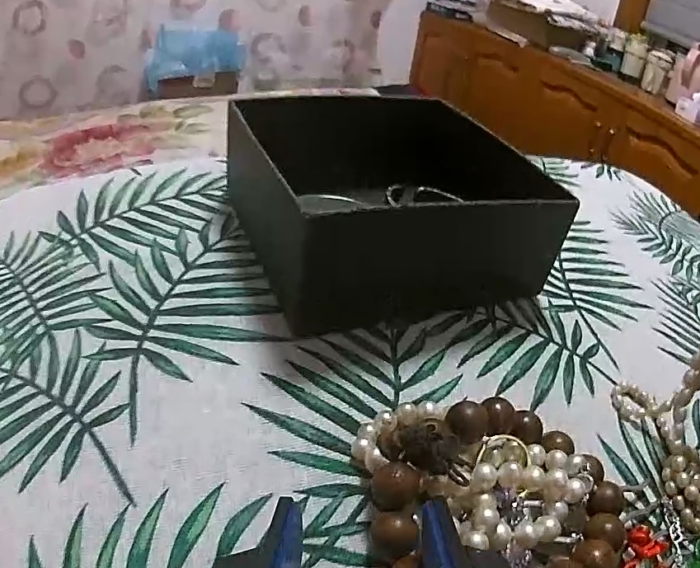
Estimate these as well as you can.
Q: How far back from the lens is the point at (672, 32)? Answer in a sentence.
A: The point at (672, 32) sits about 57.7 inches away.
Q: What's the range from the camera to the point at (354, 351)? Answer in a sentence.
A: Its depth is about 7.7 inches.
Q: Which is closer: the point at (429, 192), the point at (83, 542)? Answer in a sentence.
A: Pretty sure it's the point at (83, 542).
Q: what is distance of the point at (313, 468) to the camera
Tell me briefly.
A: Roughly 6.0 inches from the viewpoint.
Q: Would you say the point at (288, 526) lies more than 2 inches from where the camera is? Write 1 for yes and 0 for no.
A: 1
